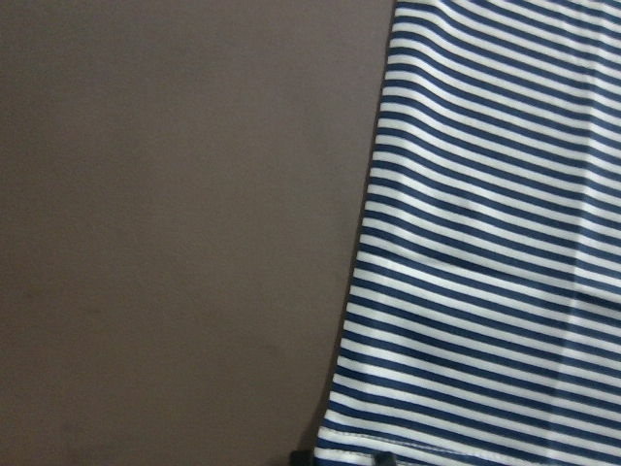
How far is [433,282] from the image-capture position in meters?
0.170

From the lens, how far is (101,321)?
15.8 centimetres

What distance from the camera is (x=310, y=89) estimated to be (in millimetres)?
171

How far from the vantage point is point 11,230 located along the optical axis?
0.157 metres

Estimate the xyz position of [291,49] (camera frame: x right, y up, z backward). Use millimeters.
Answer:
(-7, 70, -171)

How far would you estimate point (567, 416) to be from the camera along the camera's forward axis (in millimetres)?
171

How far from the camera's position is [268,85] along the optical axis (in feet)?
0.555

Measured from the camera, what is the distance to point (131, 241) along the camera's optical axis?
0.161 meters

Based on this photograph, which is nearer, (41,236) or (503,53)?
(41,236)

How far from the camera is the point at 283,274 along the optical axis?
0.165 meters

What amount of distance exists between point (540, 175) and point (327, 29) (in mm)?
102

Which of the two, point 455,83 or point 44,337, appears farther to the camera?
point 455,83

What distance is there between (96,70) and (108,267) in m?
0.072

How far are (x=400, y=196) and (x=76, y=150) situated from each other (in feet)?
0.391

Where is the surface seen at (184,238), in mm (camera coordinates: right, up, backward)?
(-45, -1, -163)

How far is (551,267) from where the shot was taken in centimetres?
17.6

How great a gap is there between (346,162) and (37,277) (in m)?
0.118

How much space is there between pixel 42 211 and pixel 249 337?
8.6cm

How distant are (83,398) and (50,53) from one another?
0.123 metres

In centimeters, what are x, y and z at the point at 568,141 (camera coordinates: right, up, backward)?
(10.4, 3.8, -18.2)
